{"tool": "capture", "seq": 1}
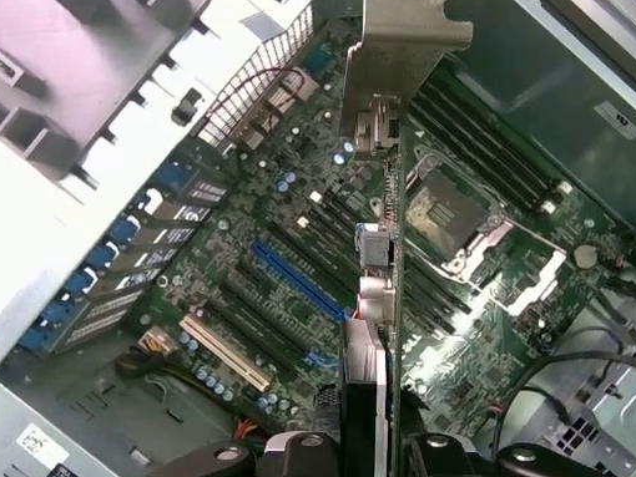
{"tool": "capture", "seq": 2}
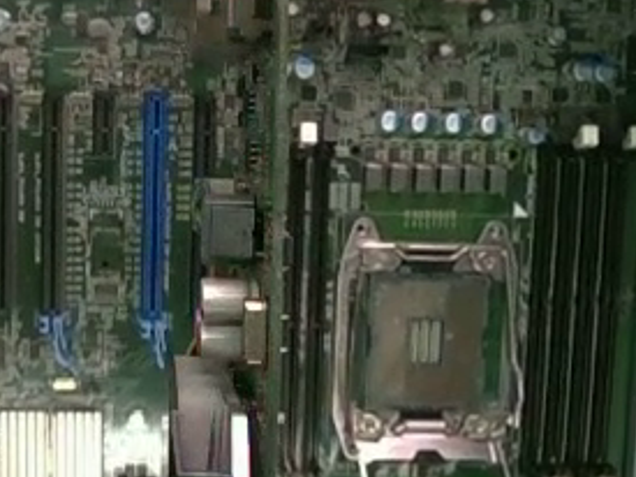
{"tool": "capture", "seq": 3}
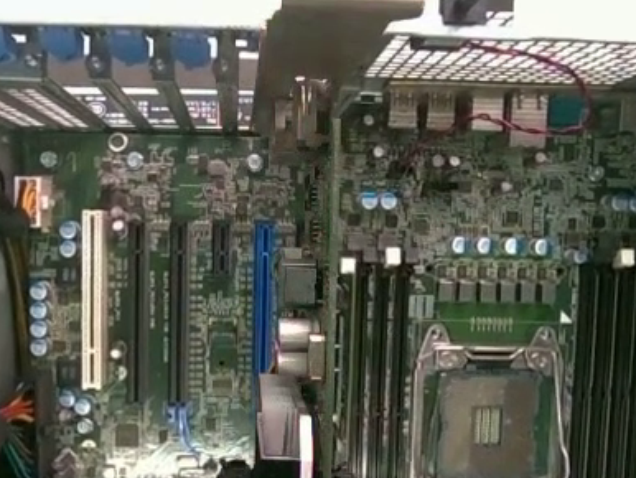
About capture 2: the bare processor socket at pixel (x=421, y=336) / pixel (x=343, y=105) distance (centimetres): 10
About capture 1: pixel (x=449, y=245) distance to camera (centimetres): 39
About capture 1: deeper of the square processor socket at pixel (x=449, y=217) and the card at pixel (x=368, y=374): square processor socket
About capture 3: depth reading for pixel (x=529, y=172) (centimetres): 34
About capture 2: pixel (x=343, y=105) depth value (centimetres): 38
